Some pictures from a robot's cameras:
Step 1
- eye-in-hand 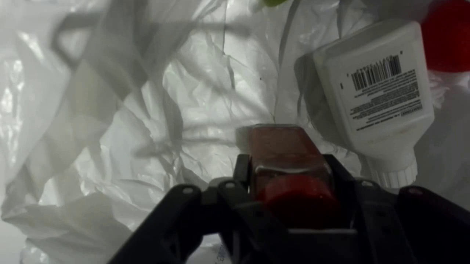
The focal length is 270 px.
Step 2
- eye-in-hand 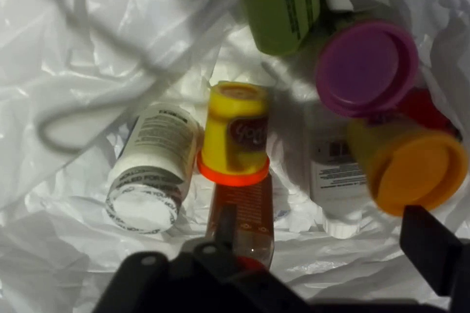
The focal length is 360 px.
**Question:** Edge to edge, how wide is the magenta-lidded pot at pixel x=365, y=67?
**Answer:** approx. 51 mm

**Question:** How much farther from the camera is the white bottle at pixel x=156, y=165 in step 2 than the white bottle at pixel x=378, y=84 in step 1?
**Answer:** 39 mm

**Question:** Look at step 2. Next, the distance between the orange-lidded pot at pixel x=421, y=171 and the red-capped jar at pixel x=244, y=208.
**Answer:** approx. 113 mm

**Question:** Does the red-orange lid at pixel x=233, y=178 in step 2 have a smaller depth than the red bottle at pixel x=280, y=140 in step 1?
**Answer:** no

